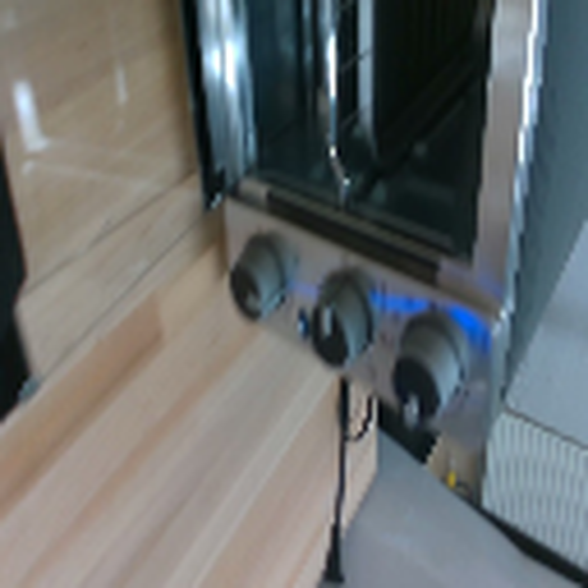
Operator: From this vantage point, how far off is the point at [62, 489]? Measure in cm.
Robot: around 34.6 cm
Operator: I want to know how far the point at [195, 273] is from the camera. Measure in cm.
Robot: around 40.7 cm
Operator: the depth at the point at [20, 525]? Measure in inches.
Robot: around 12.9 in
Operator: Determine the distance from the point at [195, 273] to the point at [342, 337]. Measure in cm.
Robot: around 12.9 cm
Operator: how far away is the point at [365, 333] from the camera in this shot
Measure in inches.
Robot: around 13.3 in
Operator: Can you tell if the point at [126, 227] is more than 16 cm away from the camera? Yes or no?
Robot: yes
